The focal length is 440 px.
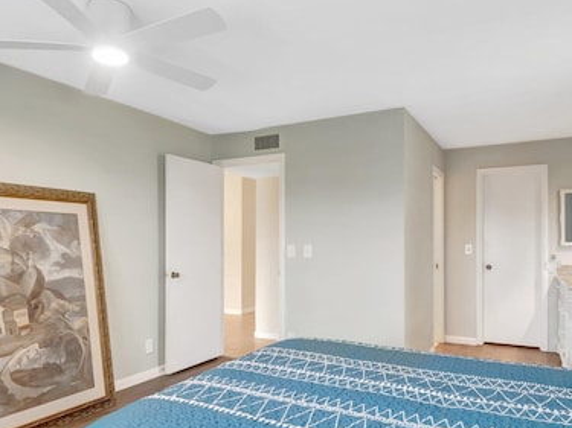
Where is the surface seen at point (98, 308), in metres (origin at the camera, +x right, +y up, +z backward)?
(-1.37, -0.69, -3.21)

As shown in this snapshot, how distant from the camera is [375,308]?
3679mm

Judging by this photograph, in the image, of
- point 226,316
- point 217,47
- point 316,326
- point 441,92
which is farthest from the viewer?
point 226,316

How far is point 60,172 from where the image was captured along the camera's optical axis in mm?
3135

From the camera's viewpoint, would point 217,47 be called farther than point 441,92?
No

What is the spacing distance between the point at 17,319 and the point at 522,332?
490 centimetres

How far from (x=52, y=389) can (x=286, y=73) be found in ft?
8.41

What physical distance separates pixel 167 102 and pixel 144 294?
1597 mm

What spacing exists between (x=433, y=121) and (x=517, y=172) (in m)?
1.62

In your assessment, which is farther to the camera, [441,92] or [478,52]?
[441,92]

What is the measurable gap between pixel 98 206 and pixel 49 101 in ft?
2.67

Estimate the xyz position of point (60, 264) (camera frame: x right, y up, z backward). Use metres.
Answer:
(-1.54, -0.35, -3.01)

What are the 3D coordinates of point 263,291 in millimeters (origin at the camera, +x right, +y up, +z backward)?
(-285, -973, -5508)

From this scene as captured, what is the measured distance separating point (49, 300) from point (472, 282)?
171 inches

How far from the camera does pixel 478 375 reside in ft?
5.71

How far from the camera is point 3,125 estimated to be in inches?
111

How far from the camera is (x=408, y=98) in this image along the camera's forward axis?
3415 mm

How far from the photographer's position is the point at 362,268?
376cm

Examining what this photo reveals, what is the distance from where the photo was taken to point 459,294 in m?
5.22

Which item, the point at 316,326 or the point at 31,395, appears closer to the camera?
the point at 31,395

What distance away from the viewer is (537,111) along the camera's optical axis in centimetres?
378

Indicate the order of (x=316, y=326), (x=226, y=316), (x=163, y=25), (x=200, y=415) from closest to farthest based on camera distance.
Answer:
(x=200, y=415) → (x=163, y=25) → (x=316, y=326) → (x=226, y=316)

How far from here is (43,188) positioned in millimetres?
3007
